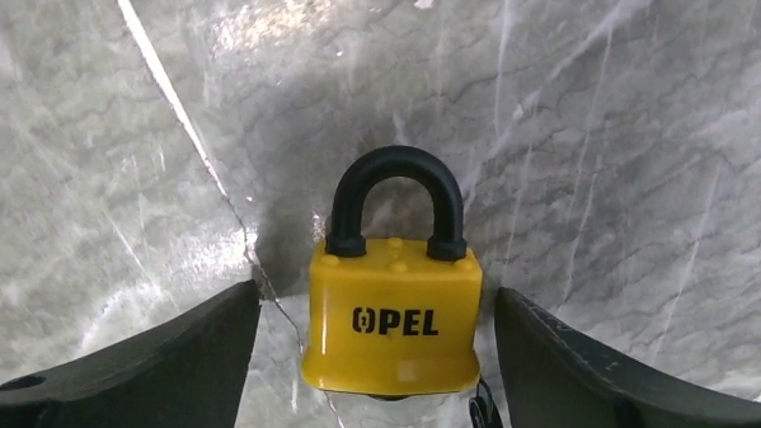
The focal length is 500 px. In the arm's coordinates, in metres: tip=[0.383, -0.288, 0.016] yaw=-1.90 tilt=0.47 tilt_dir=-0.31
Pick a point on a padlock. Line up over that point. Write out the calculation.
Padlock: pixel (393, 300)
Spot straight below the gripper: (376, 295)
Gap right in the image ≈ 0.007 m
Gap up in the image ≈ 0.012 m
Image right, in the arm's axes = (cos(yaw), sin(yaw)) = (cos(-1.90), sin(-1.90)) = (-0.323, -0.946)
Image up, in the arm's axes = (-sin(yaw), cos(yaw)) = (0.946, -0.323)
Move = gap right × image right + gap up × image up = 0.007 × (-0.323, -0.946) + 0.012 × (0.946, -0.323) = (0.009, -0.010) m
Goal = tip + move = (0.383, -0.288) + (0.009, -0.010) = (0.392, -0.298) m
Distance to move = √(0.009² + (-0.010)²) = 0.013 m
Lined up before the move (within 0.02 m)? 0.013 < 0.02, so yes
